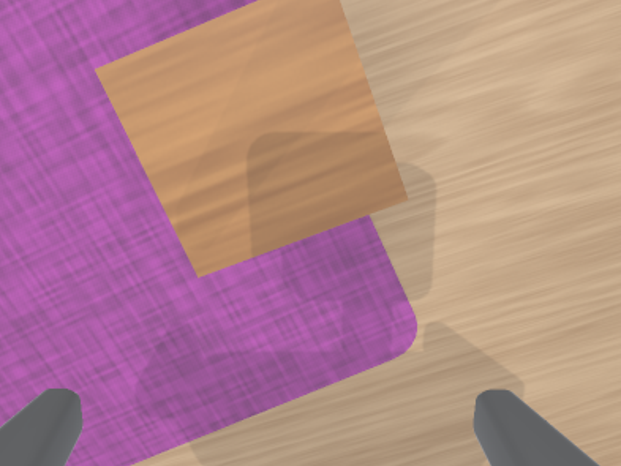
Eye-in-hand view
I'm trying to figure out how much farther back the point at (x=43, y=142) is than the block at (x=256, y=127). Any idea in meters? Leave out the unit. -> 0.042
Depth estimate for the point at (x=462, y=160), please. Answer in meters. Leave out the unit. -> 0.150
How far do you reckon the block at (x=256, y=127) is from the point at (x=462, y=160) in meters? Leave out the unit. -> 0.074
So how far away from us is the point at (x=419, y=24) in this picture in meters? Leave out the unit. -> 0.135
